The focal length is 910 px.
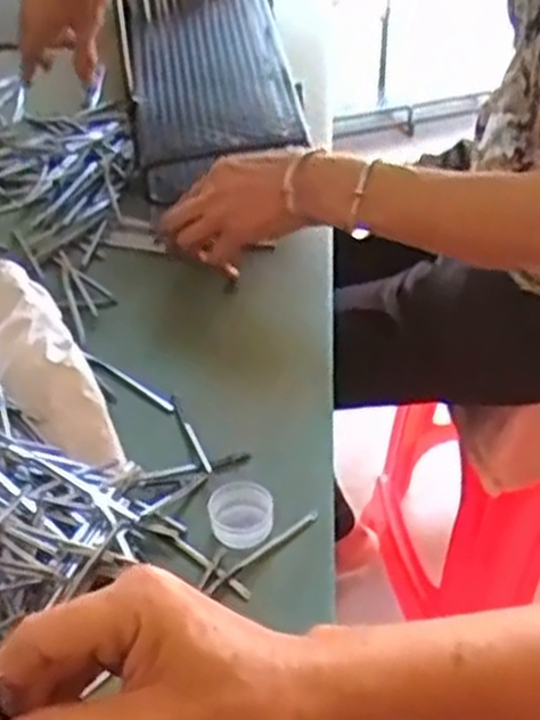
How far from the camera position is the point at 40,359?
646mm

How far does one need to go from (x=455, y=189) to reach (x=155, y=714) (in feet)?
1.486

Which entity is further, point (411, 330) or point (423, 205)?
point (411, 330)

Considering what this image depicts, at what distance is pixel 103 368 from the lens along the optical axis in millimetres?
698

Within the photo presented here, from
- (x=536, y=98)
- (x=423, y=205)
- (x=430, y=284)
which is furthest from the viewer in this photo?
(x=430, y=284)

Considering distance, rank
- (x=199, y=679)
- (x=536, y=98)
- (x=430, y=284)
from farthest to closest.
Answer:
(x=430, y=284), (x=536, y=98), (x=199, y=679)

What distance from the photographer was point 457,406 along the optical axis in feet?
2.926

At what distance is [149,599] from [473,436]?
634 mm

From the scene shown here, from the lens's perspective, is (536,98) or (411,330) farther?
(411,330)

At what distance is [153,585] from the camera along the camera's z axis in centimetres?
30.6

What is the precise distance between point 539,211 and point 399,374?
10.53 inches

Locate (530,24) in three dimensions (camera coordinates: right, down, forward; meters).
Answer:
(0.207, -0.263, 0.777)

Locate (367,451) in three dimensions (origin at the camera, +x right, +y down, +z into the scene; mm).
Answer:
(146, 140, 1363)

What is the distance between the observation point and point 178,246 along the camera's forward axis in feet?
2.517

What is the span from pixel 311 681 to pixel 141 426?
375mm

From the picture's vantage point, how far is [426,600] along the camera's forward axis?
1069 mm

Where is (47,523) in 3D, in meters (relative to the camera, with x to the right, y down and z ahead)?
(-0.137, 0.101, 0.548)

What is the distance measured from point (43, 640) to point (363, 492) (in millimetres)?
1114

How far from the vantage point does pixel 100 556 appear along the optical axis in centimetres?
52.3

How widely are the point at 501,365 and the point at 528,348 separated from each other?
0.028 m

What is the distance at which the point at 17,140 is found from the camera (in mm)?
979

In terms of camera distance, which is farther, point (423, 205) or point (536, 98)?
point (536, 98)

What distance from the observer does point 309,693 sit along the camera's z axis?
31.5 cm
